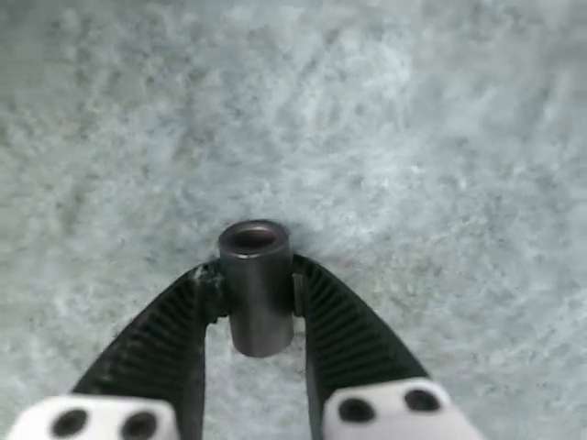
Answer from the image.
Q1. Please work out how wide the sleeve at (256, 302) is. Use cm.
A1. Approx. 1.7 cm.

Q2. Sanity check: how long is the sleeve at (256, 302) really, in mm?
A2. Approx. 39 mm.

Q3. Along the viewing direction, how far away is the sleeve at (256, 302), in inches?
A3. Approx. 4.2 in.

